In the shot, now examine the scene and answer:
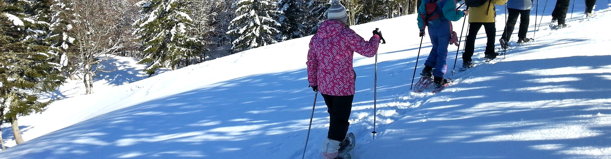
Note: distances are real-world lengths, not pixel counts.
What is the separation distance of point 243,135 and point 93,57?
89.0 feet

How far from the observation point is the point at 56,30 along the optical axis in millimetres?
23281

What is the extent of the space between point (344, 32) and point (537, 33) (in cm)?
715

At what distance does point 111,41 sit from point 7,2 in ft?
25.7

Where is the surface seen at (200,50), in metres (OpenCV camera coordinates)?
(-9.40, -2.59, 29.75)

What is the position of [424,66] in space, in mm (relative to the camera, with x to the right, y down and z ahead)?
(2213, -245, 6172)

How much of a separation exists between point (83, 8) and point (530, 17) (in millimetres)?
27141

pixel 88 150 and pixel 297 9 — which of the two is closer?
pixel 88 150

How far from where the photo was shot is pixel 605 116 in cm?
278

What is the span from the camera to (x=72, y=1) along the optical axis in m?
23.1

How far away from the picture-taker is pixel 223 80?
9.68m

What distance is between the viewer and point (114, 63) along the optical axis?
32.4m

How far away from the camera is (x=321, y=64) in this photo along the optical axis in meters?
2.92

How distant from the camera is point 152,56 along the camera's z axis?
26.2 meters

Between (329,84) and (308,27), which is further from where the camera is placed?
(308,27)

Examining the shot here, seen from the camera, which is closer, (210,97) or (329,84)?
(329,84)

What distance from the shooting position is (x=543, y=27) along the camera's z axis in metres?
8.52

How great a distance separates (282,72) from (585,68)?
630 centimetres

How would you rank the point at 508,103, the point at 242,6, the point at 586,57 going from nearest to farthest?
1. the point at 508,103
2. the point at 586,57
3. the point at 242,6

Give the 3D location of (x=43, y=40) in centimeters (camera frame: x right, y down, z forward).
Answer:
(-1815, -269, 2298)

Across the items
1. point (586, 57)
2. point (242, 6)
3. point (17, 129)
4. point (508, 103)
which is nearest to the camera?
point (508, 103)

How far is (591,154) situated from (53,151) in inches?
256

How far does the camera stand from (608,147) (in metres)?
2.38
